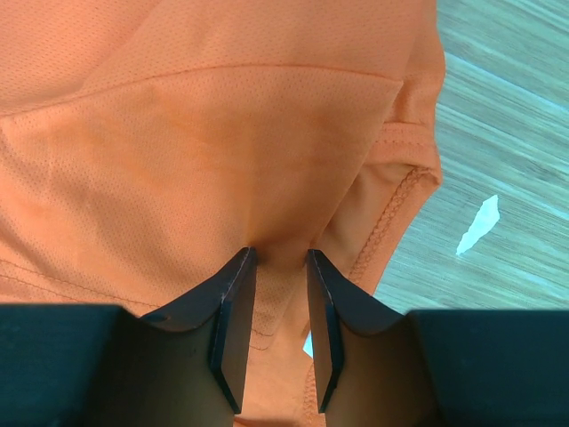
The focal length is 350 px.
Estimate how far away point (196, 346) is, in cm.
5.6
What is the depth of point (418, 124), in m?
0.13
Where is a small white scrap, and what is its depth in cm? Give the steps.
Pixel: (486, 217)
Edges: (467, 249), (497, 200)
Apparent size = √((497 − 467)² + (249 − 200)²) = 57 px
True size ≈ 2.5 cm
Distance = focal length × true size ÷ apparent size = 350 × 2.5 ÷ 57 = 15.4 cm
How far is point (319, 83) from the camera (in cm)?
12.0
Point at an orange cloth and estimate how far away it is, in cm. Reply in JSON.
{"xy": [180, 132], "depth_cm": 12.9}
